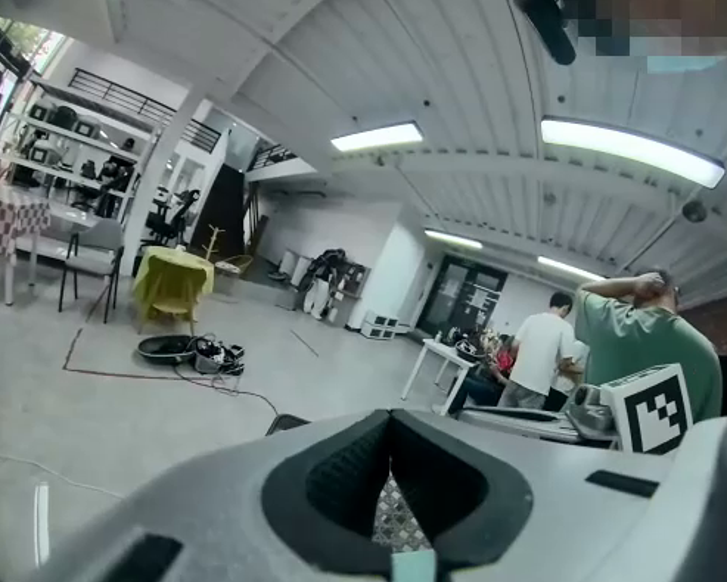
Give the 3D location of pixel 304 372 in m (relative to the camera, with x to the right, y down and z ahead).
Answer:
(-0.612, 0.821, 2.171)

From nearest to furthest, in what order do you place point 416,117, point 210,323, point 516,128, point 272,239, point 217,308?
1. point 516,128
2. point 416,117
3. point 210,323
4. point 217,308
5. point 272,239

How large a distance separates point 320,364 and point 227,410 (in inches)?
50.61

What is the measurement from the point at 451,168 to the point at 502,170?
592 millimetres

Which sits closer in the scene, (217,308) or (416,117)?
(416,117)

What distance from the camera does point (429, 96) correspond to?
5.317ft

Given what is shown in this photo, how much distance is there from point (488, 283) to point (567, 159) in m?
3.341

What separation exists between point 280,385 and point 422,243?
13.787 feet

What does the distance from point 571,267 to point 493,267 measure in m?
1.907

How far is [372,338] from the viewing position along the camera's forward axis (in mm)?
4373

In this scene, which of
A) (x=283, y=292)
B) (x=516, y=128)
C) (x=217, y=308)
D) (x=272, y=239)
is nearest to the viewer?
(x=516, y=128)

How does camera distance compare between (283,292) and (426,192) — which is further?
(283,292)

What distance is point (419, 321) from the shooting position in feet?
16.982

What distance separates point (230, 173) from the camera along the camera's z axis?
5.456 metres

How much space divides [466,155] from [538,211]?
4.270ft

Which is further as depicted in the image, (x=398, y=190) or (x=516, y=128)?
(x=398, y=190)

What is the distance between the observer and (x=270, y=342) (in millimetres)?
2483

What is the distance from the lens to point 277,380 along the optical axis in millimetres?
1839

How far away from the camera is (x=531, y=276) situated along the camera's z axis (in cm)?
396.4

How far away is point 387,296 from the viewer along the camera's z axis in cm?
468.3

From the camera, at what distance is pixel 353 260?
14.879ft

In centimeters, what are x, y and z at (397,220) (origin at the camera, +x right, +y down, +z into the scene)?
(64.5, -139.1, 421.3)

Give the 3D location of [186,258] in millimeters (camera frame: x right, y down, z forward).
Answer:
(-1527, -289, 1674)
